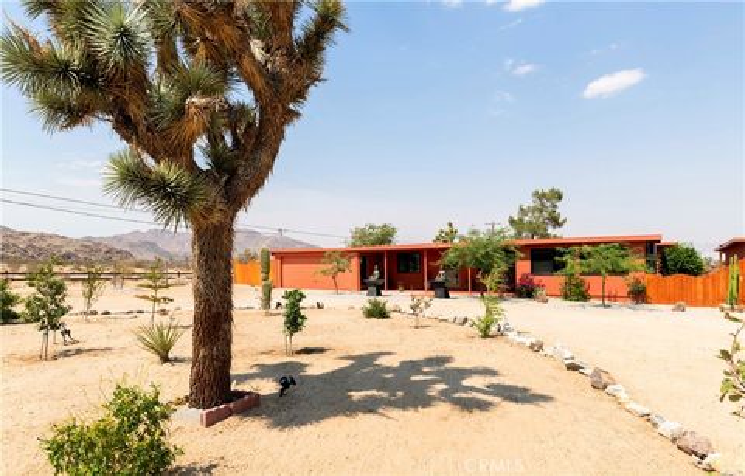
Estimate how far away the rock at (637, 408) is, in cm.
641.4
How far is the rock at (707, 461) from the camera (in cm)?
491.8
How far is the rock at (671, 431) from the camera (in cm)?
563.7
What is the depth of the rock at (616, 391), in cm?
714.8
